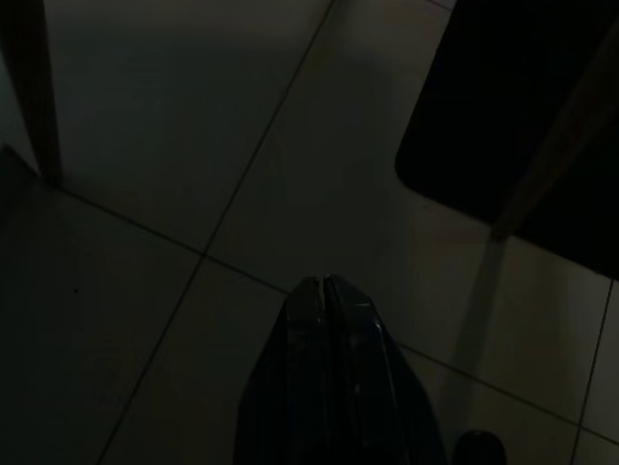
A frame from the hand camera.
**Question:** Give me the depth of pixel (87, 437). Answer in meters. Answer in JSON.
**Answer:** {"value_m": 0.611}

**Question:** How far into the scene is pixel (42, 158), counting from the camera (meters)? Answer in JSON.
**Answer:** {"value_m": 0.639}

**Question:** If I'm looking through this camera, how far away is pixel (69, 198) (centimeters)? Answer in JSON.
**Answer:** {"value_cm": 70.4}

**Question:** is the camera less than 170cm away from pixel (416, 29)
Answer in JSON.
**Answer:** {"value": true}

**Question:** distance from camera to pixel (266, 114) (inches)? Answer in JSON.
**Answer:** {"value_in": 31.4}

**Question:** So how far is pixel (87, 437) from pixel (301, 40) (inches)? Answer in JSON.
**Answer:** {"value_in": 27.8}

